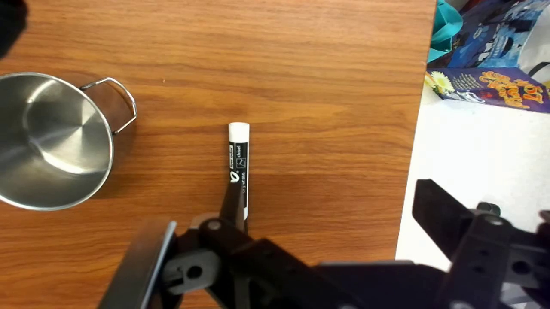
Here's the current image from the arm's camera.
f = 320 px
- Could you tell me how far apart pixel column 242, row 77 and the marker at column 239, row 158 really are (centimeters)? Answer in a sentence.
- A straight line from pixel column 242, row 77 to the marker at column 239, row 158 would be 7 cm long.
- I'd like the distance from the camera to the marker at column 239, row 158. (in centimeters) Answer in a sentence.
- Relative to the camera, the marker at column 239, row 158 sits at a depth of 28 cm.
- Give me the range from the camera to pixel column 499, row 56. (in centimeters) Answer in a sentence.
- The estimated depth of pixel column 499, row 56 from the camera is 71 cm.
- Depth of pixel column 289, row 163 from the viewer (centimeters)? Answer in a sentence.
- The z-distance from the camera to pixel column 289, row 163 is 30 cm.
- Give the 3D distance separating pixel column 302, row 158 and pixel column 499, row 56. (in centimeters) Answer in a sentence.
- The distance separating pixel column 302, row 158 and pixel column 499, row 56 is roughly 67 cm.
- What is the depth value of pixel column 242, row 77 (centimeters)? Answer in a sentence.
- Along the camera's viewing axis, pixel column 242, row 77 is 27 cm out.
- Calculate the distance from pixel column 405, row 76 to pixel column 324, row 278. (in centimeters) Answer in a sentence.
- Measured point to point, pixel column 405, row 76 and pixel column 324, row 278 are 25 cm apart.
